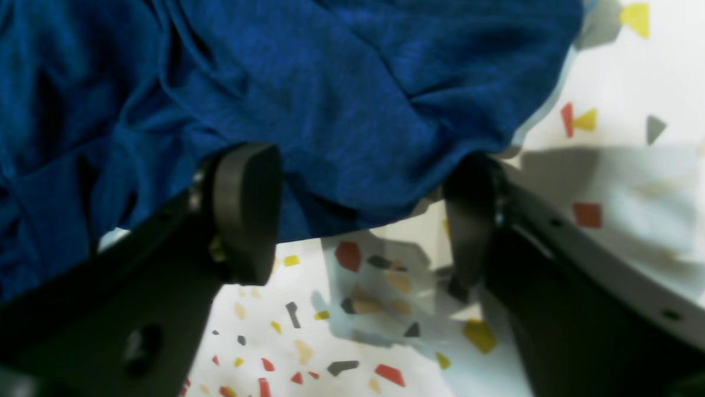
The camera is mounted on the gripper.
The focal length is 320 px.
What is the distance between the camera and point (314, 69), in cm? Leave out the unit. 9.9
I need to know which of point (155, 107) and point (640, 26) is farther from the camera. point (155, 107)
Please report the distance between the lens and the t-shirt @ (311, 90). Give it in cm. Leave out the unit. 10.0
